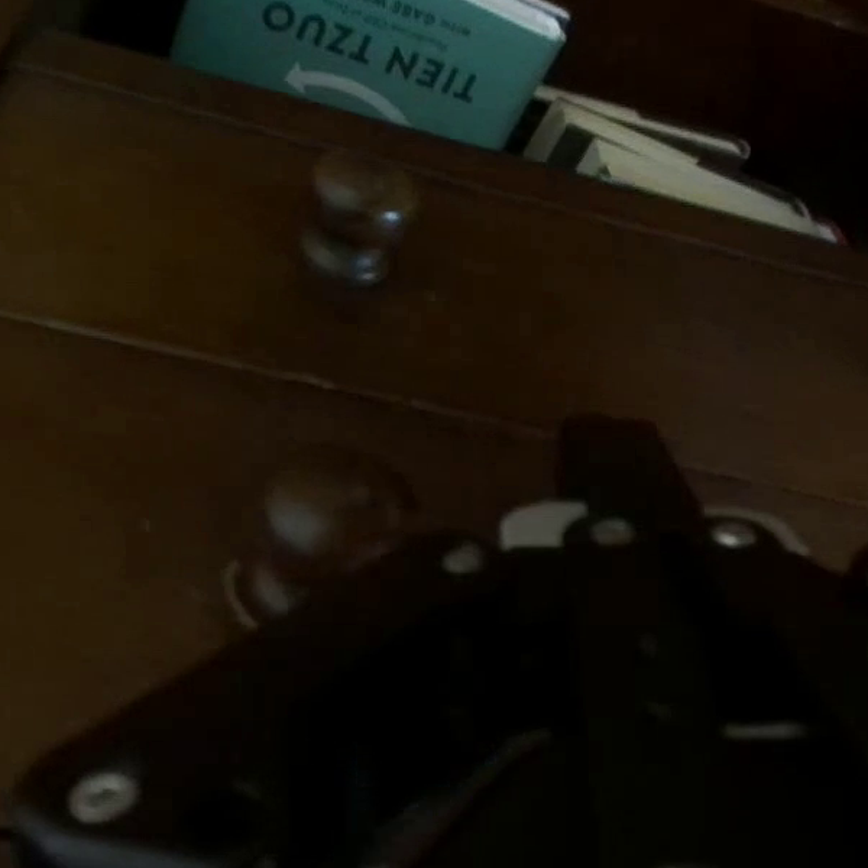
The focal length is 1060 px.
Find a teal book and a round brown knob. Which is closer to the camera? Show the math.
Teal book: pixel (342, 20), depth ~ 46.6 cm
Round brown knob: pixel (362, 187), depth ~ 23.9 cm
Comparison: 23.9 < 46.6
Answer: round brown knob
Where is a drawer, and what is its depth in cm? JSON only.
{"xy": [110, 216], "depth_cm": 24.1}
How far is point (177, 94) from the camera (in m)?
0.287
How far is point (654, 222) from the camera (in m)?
0.314
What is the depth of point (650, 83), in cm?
55.3
